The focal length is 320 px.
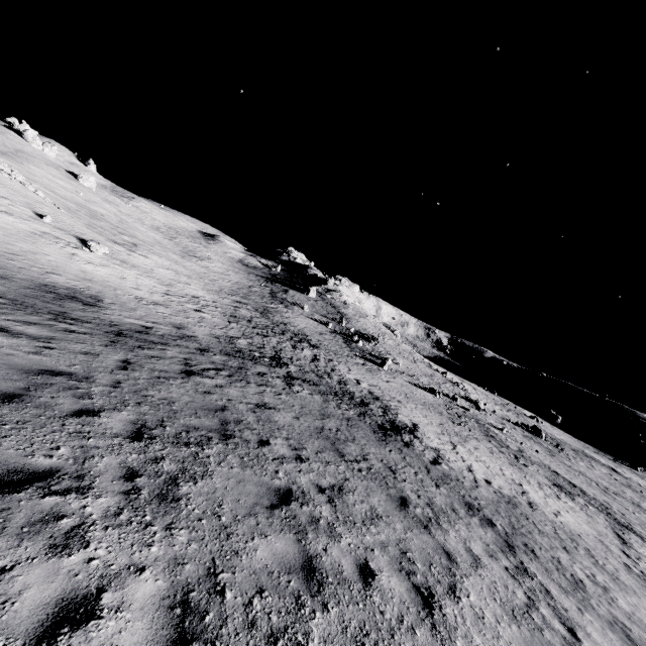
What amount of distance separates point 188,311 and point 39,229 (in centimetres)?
1110

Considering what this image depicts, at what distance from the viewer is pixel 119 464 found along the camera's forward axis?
516cm

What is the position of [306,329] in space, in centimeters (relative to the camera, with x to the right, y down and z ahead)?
(-251, 99, 4862)

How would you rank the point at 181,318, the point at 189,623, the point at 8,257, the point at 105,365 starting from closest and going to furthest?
the point at 189,623, the point at 105,365, the point at 8,257, the point at 181,318

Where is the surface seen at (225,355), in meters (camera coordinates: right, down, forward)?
(-5.45, 1.83, 18.06)

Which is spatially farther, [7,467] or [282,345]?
[282,345]

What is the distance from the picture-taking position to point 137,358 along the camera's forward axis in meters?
11.0

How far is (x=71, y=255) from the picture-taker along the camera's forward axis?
876 inches

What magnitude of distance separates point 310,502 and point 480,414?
47.0m

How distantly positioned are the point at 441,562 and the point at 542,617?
7.60 ft

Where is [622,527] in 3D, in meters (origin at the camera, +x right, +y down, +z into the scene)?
(19.49, 13.31, 21.03)

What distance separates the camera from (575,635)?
6.62 metres

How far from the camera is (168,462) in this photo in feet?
19.2

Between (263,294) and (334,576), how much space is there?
62.3 meters

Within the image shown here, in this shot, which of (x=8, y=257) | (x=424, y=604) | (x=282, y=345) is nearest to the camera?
(x=424, y=604)

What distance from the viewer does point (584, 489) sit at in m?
28.5

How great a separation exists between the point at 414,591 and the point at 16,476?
240 inches

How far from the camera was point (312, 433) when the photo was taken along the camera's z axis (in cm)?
1126

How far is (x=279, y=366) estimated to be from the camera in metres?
21.7

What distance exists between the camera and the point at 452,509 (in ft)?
34.1

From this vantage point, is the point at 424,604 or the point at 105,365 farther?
the point at 105,365

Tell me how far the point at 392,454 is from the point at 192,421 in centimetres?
842

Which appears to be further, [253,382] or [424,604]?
[253,382]
